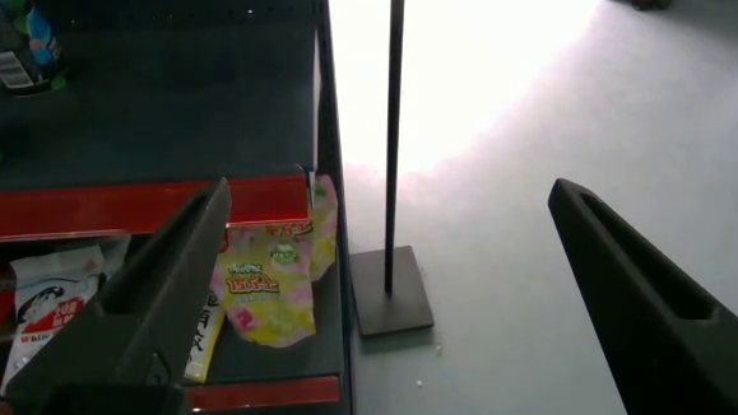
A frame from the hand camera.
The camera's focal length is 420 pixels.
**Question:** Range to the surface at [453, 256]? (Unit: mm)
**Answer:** Looks like 1348 mm.

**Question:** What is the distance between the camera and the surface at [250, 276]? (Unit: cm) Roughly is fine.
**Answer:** Depth: 57 cm.

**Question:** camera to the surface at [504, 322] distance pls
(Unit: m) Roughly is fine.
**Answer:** 1.21 m or so.

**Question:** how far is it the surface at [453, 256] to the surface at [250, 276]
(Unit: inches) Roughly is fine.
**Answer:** Straight line: 35 in.

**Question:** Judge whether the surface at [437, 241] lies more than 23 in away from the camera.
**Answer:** Yes

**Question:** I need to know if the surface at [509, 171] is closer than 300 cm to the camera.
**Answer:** Yes

